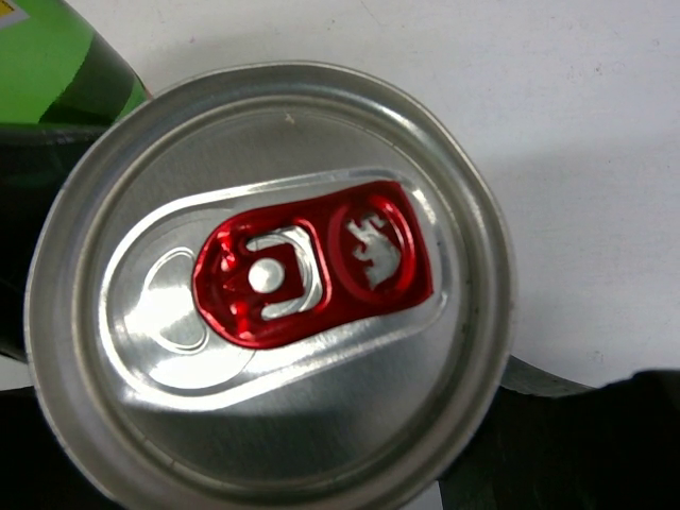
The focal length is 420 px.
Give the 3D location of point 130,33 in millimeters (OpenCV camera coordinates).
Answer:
(-114, -114, 216)

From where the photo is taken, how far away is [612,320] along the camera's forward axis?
173 millimetres

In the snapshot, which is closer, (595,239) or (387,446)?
(387,446)

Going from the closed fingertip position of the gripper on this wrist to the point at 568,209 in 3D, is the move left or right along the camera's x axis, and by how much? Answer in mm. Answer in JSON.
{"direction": "right", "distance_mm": 102}

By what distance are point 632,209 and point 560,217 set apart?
3.1 centimetres

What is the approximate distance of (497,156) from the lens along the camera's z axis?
0.189 m

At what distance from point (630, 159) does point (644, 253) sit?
4.2cm

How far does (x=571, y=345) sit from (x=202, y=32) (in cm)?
22.9

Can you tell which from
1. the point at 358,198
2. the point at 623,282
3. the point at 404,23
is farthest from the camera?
the point at 404,23

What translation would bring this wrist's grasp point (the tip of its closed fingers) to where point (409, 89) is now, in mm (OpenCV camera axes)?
(34, -96, 49)

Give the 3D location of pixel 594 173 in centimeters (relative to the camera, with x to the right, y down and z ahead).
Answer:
(10.9, -3.5, 18.4)

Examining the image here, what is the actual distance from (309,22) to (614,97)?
150mm

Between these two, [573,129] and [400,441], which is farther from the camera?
[573,129]

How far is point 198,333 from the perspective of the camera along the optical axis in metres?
0.048

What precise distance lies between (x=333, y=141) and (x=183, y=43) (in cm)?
19.9

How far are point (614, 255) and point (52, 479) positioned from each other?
201 millimetres

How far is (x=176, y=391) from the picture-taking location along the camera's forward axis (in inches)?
1.31

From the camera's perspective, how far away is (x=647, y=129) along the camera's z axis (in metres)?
0.186

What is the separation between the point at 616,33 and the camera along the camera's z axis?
195mm

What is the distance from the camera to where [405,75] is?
0.654 ft

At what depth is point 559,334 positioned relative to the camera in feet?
0.570

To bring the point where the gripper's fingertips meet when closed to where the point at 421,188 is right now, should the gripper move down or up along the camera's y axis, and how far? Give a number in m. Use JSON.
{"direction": "up", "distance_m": 0.027}

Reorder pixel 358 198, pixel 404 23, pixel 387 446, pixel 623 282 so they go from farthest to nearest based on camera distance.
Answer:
pixel 404 23 → pixel 623 282 → pixel 358 198 → pixel 387 446

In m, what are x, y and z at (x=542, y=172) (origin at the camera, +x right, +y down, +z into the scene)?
(0.087, -0.036, 0.186)

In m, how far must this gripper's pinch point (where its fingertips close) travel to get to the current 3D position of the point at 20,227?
0.097

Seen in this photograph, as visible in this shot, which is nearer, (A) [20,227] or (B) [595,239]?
(A) [20,227]

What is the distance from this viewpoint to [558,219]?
0.182 m
